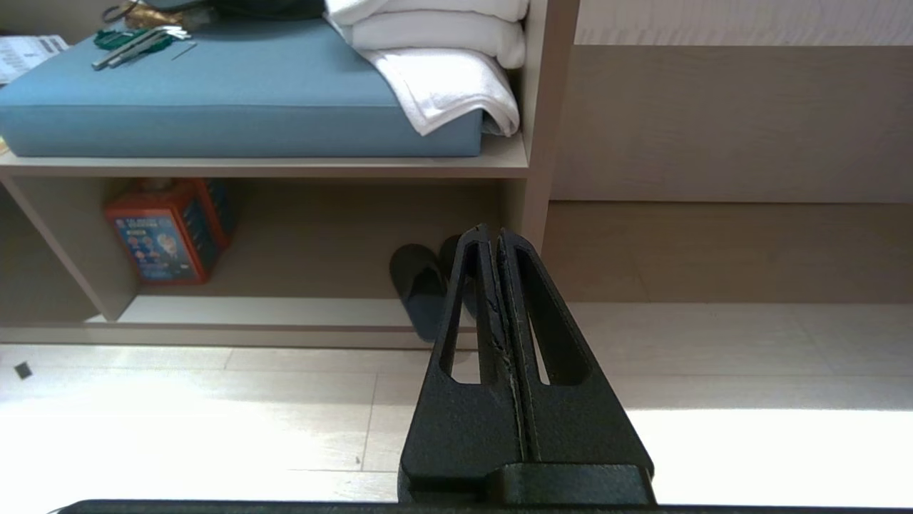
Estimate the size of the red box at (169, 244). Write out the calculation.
Actual span ≈ 20.4 cm
Endpoints: (145, 191), (188, 283)
Span in pixels = √((188 - 145)² + (283 - 191)²) = 102 px
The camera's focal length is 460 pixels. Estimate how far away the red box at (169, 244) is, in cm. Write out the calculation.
Depth = focal length × actual span / span in pixels = 460 × 20.4 / 102 = 92.0 cm
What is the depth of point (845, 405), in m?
0.857
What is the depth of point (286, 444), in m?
0.803
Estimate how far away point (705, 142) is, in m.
1.204
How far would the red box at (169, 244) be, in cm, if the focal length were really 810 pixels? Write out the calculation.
Depth = focal length × actual span / span in pixels = 810 × 20.4 / 102 = 162.0 cm
